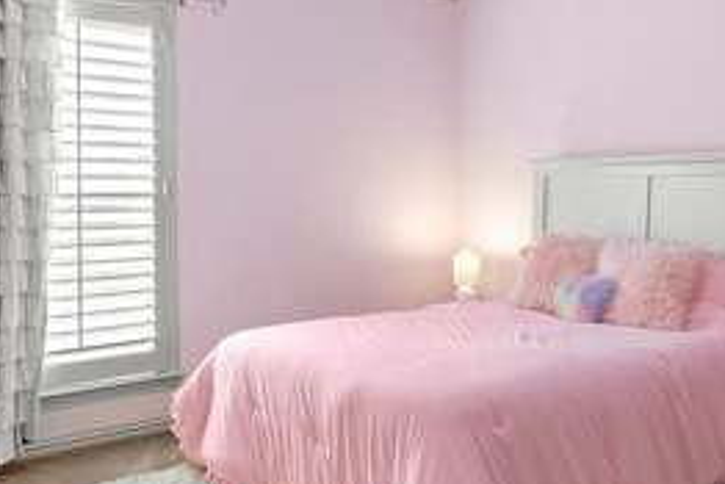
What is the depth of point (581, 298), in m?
3.475
